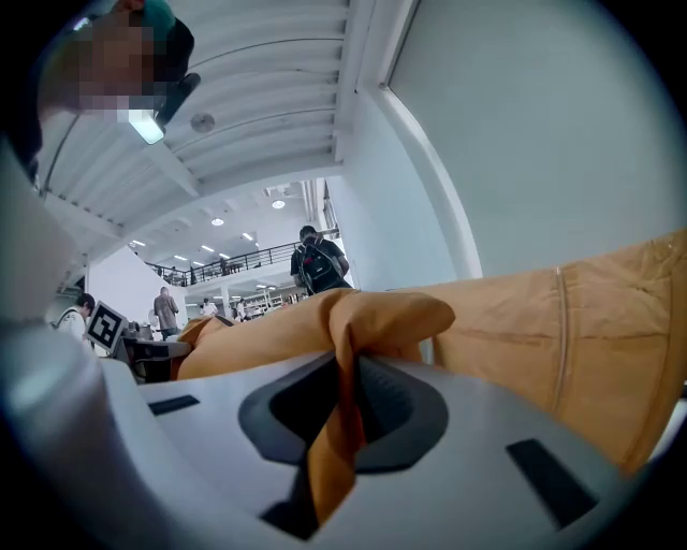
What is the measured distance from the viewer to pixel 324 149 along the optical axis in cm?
181.6

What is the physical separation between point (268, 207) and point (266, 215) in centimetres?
30.2

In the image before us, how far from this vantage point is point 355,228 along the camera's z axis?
206.1 centimetres

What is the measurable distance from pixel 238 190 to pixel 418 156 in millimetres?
2039

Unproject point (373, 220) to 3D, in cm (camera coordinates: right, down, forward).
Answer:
(27.0, -47.4, 147.8)

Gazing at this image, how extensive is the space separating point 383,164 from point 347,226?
1435 mm

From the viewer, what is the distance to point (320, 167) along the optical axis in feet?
5.966

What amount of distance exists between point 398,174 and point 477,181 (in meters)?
0.457

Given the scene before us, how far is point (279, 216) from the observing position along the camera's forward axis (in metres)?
5.535

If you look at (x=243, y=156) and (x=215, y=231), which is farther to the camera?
(x=215, y=231)

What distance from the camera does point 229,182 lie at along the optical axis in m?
1.624

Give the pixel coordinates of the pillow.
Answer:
[338,409]

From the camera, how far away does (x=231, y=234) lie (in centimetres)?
520.1

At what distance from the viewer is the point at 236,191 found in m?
1.728

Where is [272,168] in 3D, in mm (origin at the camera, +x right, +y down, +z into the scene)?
(-903, -1284, 1723)

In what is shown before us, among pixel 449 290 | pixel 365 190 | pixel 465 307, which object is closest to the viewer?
pixel 465 307

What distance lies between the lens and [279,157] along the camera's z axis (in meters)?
1.716

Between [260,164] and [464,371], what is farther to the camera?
[260,164]
